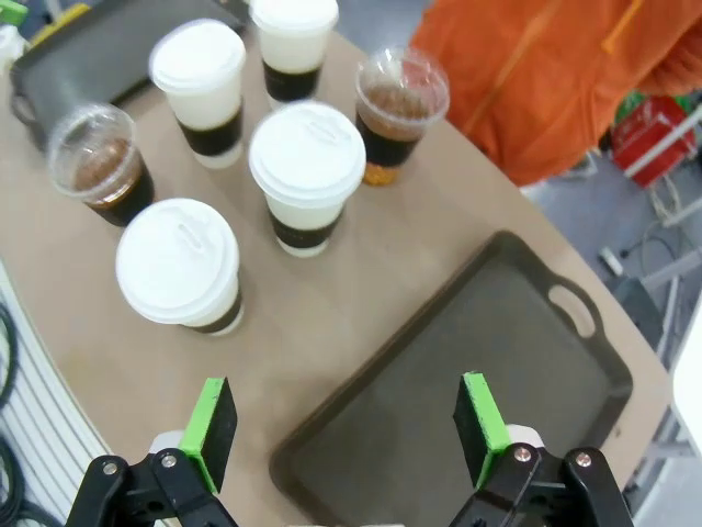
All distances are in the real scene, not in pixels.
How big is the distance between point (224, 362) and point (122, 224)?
0.18 m

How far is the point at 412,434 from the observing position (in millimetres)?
395

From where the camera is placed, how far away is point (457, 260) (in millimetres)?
466

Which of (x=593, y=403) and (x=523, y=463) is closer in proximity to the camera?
(x=523, y=463)

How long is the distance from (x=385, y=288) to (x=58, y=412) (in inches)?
20.52

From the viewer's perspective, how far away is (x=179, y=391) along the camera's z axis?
0.38m

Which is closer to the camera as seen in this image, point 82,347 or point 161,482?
point 161,482

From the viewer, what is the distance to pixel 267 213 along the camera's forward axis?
0.45 meters

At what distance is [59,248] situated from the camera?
399 mm

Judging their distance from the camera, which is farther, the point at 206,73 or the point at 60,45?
the point at 60,45

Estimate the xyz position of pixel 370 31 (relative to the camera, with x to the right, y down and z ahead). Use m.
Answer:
(0.091, -1.235, 1.781)

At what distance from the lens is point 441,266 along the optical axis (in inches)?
18.15

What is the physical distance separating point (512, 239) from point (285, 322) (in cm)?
28.3

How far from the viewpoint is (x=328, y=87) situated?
1.701ft

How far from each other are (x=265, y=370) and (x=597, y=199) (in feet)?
6.34

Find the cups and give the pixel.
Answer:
(307, 170)

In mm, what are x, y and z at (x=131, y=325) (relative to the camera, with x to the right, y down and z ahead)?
(-243, 57, 390)

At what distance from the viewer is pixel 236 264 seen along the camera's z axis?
0.26m
